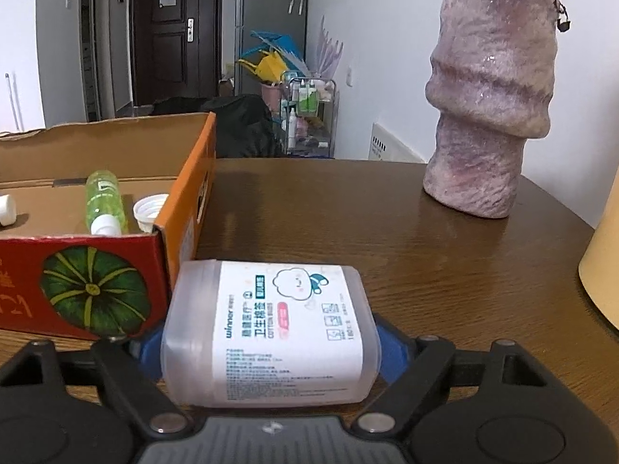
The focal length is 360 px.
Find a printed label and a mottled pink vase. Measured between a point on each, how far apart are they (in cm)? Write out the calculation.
Printed label: at (287, 333), depth ≈ 11.6 cm
Mottled pink vase: at (493, 57), depth ≈ 23.0 cm
Offset across the image ≈ 25.8 cm
Depth offset = 23.0 - 11.6 = 11.4 cm
Total distance = √(offset across the image² + depth offset²) = √(25.8² + 11.4²) = 28.2 cm
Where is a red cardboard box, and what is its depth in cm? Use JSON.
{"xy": [40, 275], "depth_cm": 14.3}
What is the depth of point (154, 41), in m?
3.740
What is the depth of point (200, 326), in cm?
11.5
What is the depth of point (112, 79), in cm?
333.2
